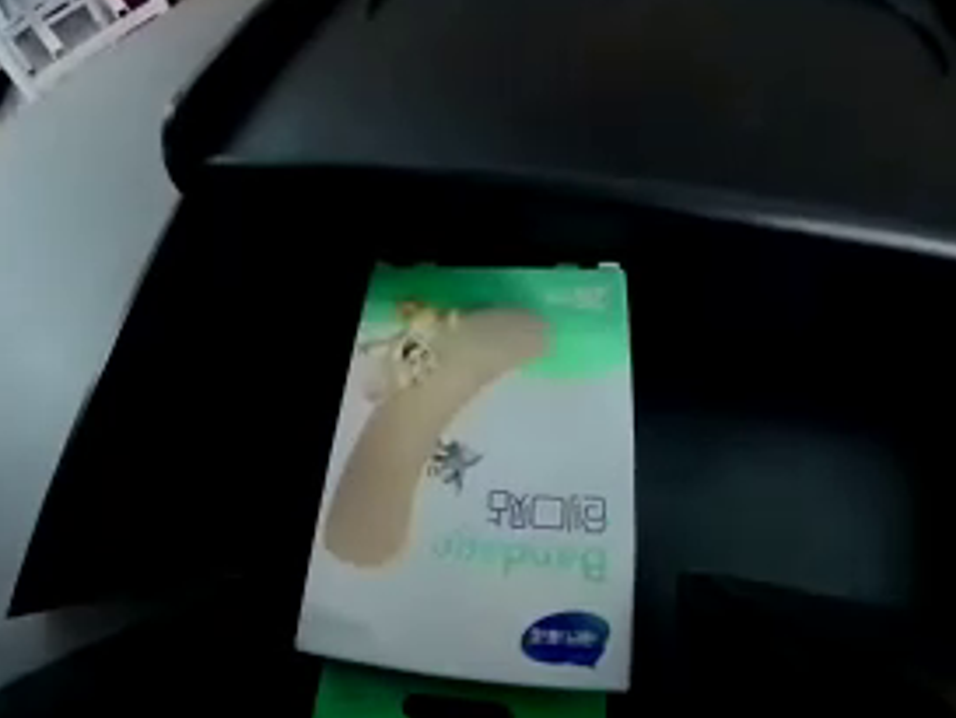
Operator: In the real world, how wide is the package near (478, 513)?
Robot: 5.4 cm
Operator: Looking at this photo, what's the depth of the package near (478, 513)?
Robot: 8.4 cm
